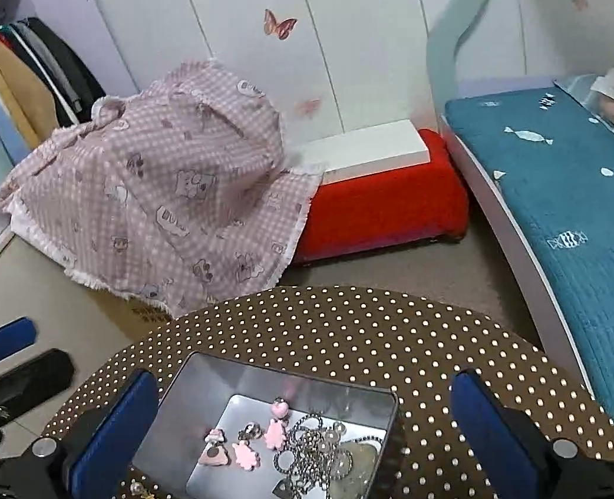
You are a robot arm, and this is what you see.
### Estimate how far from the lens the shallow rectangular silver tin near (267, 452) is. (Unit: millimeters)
Roughly 225 millimeters

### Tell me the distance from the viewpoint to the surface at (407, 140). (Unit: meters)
Roughly 1.189 meters

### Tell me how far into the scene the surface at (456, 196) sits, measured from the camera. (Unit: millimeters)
Roughly 1147 millimeters

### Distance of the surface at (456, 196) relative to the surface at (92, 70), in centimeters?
Roughly 143.8 centimeters

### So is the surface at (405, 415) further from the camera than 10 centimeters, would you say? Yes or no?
Yes

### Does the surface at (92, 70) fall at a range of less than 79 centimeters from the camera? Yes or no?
No

